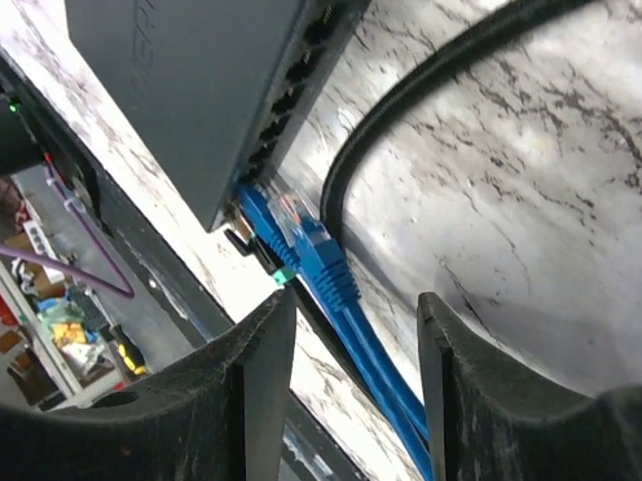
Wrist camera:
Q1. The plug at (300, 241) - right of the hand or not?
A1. Nope

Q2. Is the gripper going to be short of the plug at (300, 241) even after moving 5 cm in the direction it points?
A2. Nope

